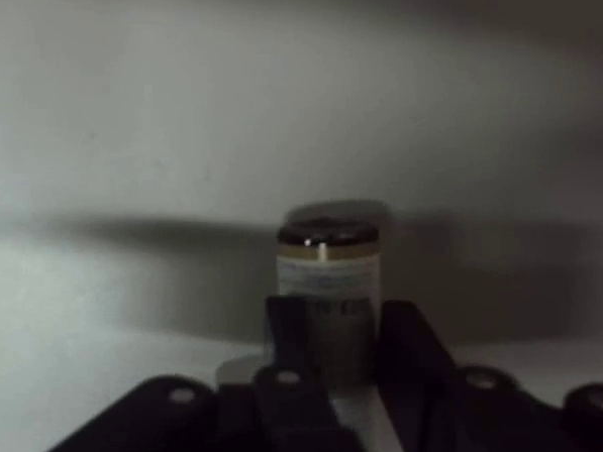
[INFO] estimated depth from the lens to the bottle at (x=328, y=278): 17 centimetres.
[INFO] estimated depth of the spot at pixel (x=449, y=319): 20 centimetres.
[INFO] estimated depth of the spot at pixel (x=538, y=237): 20 centimetres.
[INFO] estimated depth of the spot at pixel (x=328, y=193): 19 centimetres.
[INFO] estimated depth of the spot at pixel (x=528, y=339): 20 centimetres.
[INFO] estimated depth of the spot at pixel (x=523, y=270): 20 centimetres.
